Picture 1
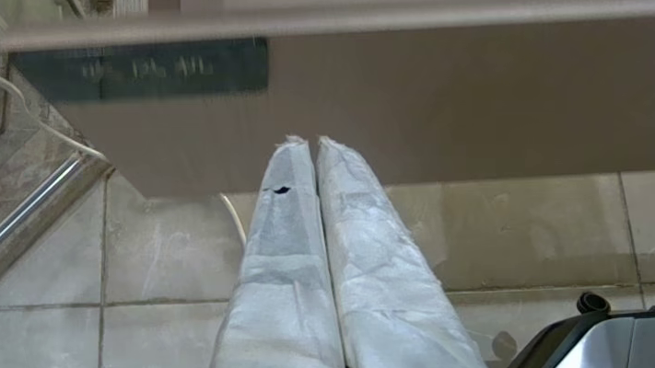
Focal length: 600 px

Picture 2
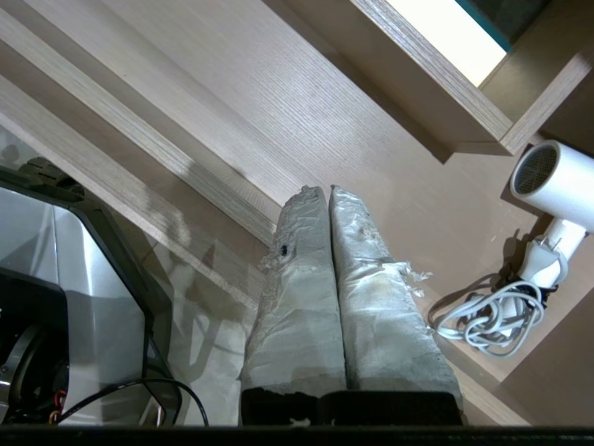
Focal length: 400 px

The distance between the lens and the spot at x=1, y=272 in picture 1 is 0.60 meters.
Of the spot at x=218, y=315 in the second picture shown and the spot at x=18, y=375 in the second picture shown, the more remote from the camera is the spot at x=218, y=315 in the second picture shown.
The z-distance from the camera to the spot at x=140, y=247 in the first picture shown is 0.63 meters.
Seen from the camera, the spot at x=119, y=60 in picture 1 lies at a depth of 0.22 meters.
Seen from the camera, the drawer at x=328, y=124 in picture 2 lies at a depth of 0.42 meters.
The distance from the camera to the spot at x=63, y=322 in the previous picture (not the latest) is 0.60 meters.
